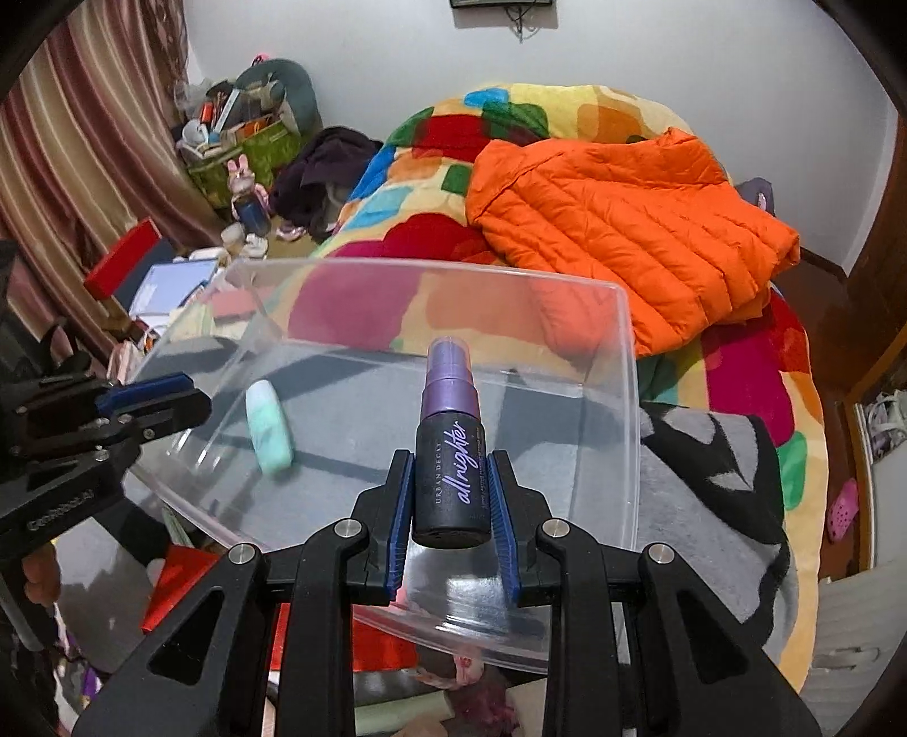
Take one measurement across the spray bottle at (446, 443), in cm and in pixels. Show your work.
Actual span ~ 2.4 cm
Endpoints: (415, 442), (485, 445)
Apparent span = sqrt((485 - 415)**2 + (445 - 442)**2) = 70 px
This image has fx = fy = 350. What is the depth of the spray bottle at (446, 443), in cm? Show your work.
Depth = focal length * actual span / apparent span = 350 * 2.4 / 70 = 12.0 cm
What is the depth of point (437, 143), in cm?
58.7
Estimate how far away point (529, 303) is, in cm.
17.8
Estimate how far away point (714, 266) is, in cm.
27.8
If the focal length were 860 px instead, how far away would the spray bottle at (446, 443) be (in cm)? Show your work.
Depth = focal length * actual span / apparent span = 860 * 2.4 / 70 = 29.5 cm
